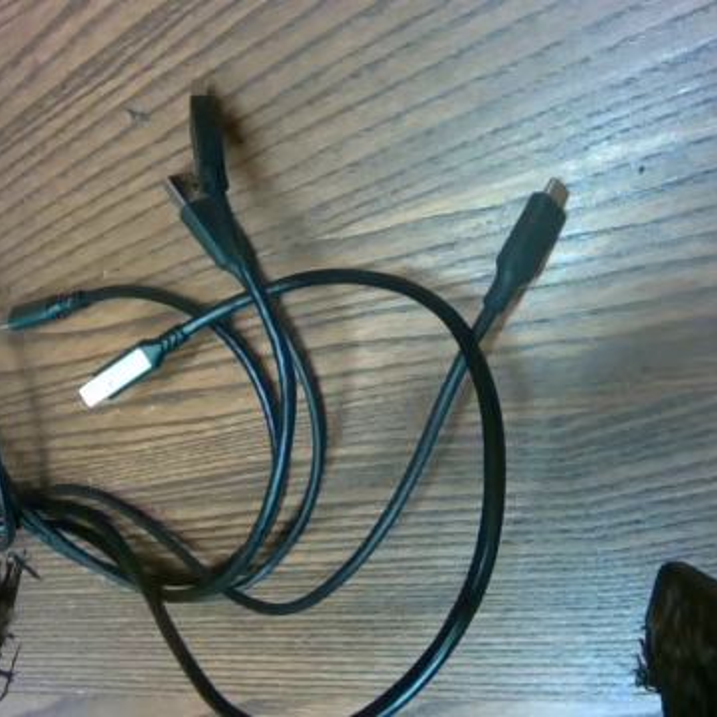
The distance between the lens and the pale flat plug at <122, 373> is 0.246 m.
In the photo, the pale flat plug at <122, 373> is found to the left of the gripper.
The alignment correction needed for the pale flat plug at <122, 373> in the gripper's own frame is 0.083 m left and 0.038 m down.
